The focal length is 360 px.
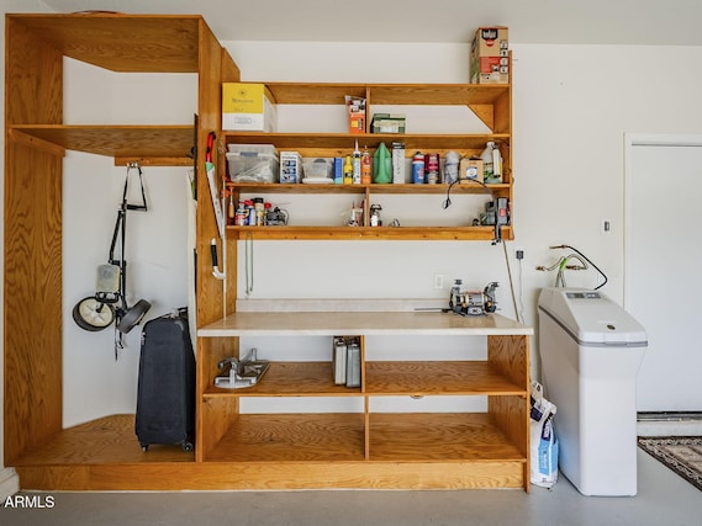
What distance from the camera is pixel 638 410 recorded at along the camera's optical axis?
2588 mm

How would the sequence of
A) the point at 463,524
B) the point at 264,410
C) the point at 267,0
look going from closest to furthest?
the point at 463,524, the point at 267,0, the point at 264,410

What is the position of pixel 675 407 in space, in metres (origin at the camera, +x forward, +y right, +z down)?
(2.61, 2.40, 1.07)

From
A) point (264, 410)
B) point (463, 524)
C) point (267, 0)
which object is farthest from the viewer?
point (264, 410)

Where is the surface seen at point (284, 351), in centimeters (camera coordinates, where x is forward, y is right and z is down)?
(252, -46, 62)

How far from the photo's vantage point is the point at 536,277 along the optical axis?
2514 mm

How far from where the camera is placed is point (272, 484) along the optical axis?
76.6 inches

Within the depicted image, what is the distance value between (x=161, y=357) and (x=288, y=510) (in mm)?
1019

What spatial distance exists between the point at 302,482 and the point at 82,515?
3.47 ft

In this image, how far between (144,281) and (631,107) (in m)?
3.64

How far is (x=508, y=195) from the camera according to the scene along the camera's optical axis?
2.28m

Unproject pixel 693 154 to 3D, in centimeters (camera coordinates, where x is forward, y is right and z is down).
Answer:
(257, 251, -79)

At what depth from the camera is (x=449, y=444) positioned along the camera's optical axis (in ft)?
6.80

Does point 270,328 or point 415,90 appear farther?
point 415,90

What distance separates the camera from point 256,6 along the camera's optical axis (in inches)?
86.8

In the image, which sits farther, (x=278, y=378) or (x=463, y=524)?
(x=278, y=378)

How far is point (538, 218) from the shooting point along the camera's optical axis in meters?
2.52

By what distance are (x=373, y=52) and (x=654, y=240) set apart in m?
2.47

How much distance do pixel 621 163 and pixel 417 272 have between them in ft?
5.40

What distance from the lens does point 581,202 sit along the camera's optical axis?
2523mm

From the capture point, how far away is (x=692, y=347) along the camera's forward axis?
8.54 ft

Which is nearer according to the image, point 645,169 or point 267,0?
point 267,0

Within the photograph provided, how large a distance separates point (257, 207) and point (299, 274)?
0.54 m
